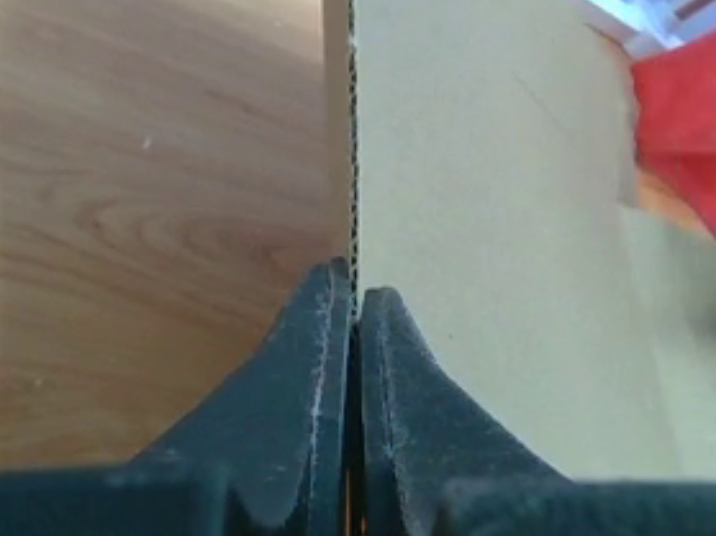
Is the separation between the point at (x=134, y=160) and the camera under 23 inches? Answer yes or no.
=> yes
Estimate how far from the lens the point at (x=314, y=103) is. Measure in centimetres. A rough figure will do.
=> about 43 centimetres
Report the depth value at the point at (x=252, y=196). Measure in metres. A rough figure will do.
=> about 0.37 metres
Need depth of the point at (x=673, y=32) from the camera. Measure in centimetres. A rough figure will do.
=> about 83 centimetres
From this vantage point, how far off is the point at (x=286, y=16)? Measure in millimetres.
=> about 445 millimetres
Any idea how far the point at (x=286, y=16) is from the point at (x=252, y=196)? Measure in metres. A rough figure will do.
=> about 0.12 metres
